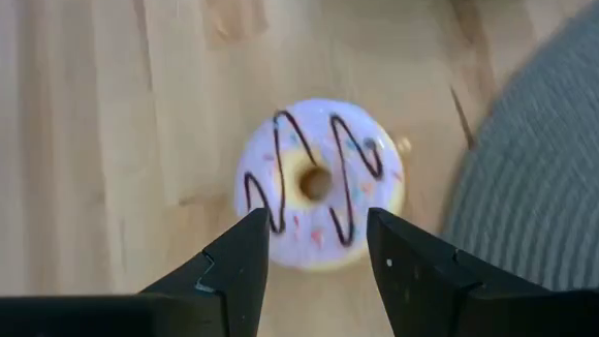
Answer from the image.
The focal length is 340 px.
- farthest of the spot at [436, 192] and the spot at [43, 97]: The spot at [43, 97].
- farthest of the spot at [461, 306] and the spot at [371, 42]: The spot at [371, 42].
- farthest of the spot at [232, 55] and the spot at [246, 277]: The spot at [232, 55].
